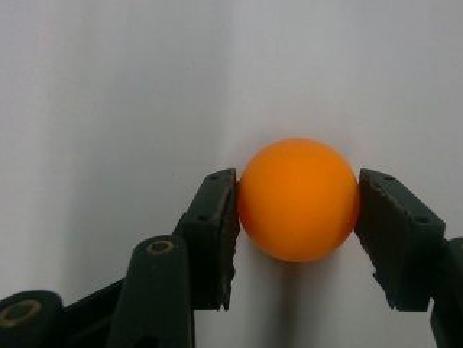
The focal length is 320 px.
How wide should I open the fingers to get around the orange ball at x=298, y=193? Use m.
About 0.034 m.

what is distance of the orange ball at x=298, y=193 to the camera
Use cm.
It's 7.8 cm away.

